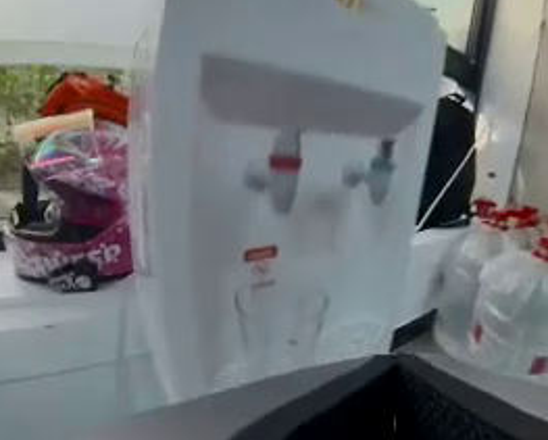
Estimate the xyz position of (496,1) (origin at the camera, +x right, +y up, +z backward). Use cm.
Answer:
(91.6, 100.7, -96.4)

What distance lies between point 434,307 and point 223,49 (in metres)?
1.14

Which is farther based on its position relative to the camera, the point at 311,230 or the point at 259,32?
the point at 311,230

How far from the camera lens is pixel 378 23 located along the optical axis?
0.25 m

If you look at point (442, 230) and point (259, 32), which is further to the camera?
point (442, 230)

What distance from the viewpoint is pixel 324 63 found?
0.786 ft

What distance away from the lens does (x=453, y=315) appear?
916 millimetres

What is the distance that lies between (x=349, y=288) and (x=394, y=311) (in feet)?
0.33

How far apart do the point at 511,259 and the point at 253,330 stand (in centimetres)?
67.4

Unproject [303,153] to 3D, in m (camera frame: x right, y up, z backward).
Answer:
(0.025, 0.062, -0.295)

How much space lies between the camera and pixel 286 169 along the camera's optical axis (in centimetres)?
24.2

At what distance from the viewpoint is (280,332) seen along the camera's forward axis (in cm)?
35.1

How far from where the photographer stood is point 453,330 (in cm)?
91.3

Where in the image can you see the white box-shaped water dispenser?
[284,182]

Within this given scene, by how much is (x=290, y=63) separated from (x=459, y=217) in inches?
40.85

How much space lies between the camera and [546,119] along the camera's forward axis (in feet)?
2.85

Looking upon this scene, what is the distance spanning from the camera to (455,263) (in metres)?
0.89

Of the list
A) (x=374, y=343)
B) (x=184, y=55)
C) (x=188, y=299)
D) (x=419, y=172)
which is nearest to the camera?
(x=184, y=55)
